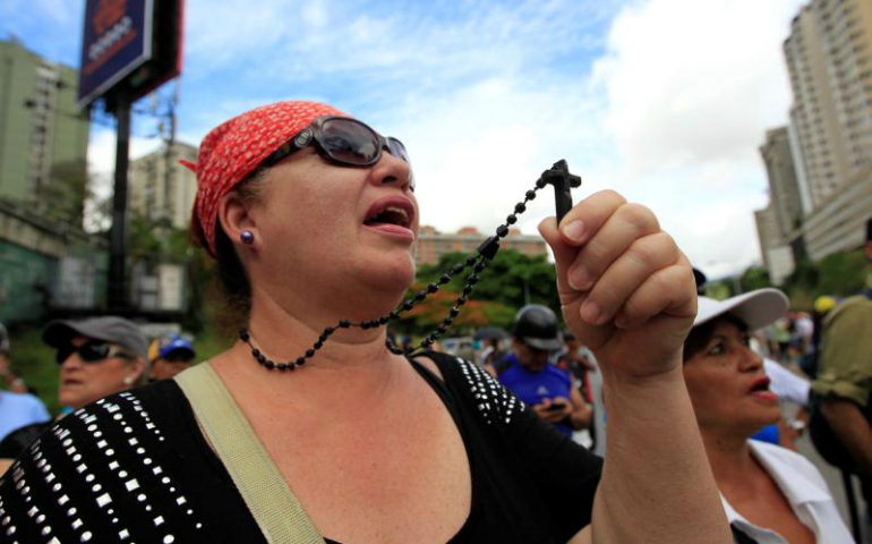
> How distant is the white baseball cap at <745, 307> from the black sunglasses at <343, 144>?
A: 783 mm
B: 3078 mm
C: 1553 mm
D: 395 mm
A
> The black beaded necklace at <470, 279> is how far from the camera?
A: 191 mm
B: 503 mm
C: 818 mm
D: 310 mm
B
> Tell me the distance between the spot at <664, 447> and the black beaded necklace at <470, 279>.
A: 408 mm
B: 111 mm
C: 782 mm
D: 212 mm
D
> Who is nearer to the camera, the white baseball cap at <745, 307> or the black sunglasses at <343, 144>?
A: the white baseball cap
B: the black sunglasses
B
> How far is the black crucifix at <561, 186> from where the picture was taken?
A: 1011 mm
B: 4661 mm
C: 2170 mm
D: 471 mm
D
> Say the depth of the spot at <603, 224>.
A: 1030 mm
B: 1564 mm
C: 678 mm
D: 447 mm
D
